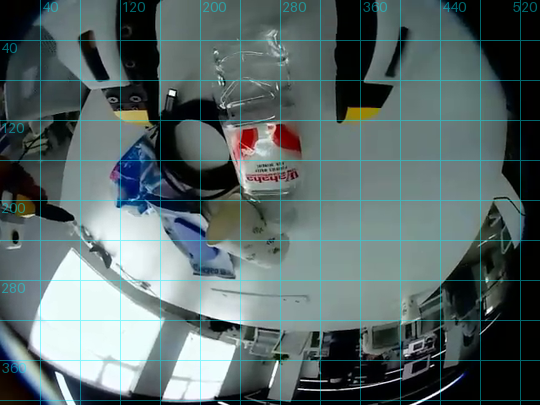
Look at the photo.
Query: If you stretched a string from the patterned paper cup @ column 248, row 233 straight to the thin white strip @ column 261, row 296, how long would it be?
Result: 34.4 cm
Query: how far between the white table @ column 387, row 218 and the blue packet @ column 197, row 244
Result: 29.5 cm
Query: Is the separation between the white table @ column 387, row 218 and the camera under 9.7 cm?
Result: no
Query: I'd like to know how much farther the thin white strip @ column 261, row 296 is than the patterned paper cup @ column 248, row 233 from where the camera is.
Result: 25.2 cm
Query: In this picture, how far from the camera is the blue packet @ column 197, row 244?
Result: 29.1 cm
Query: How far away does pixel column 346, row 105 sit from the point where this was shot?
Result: 8.2 cm
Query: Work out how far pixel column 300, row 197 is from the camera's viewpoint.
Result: 19.4 cm
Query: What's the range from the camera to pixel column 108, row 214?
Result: 38.4 cm
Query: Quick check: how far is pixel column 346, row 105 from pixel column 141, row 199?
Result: 28.9 cm
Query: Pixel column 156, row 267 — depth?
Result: 52.7 cm
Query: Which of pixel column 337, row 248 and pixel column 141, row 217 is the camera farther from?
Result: pixel column 141, row 217
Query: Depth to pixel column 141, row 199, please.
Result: 24.5 cm
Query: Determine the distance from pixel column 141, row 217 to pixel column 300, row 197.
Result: 31.8 cm
